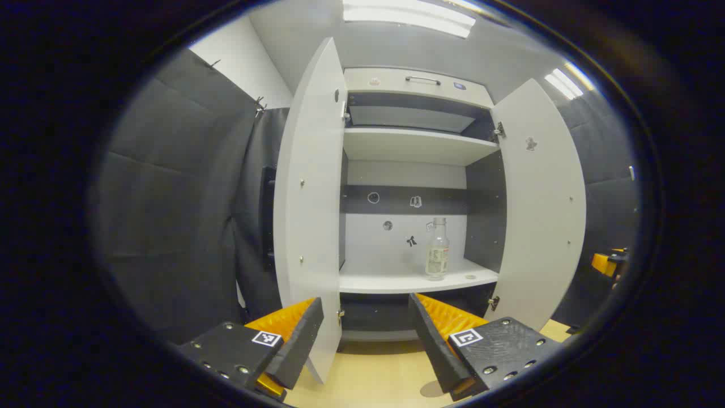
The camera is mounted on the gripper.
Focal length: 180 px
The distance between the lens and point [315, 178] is 243 millimetres.
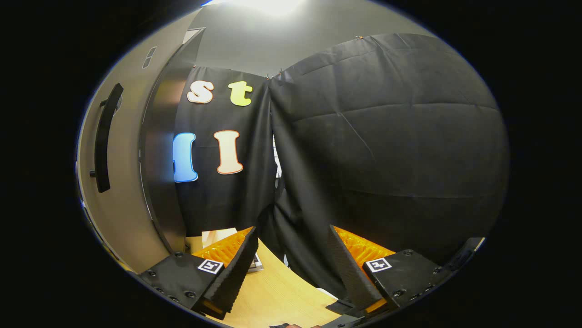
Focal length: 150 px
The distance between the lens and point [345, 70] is 525 millimetres.
